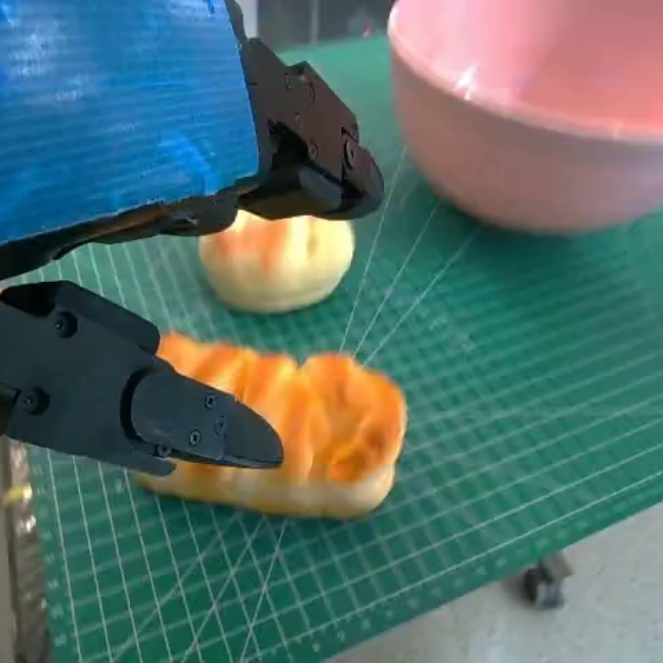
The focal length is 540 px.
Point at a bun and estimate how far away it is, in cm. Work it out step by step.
Position in the image: (276, 260)
Edge pixels: (199, 256), (347, 271)
Size in pixels = √((347 - 199)² + (271 - 256)²) = 149 px
Actual size ≈ 7.5 cm
Depth = focal length × actual size / size in pixels = 540 × 7.5 / 149 = 27.2 cm
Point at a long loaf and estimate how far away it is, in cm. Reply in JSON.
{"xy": [293, 428], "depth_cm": 19.1}
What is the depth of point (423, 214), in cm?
33.6
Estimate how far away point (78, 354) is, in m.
0.088
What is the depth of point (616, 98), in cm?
33.4
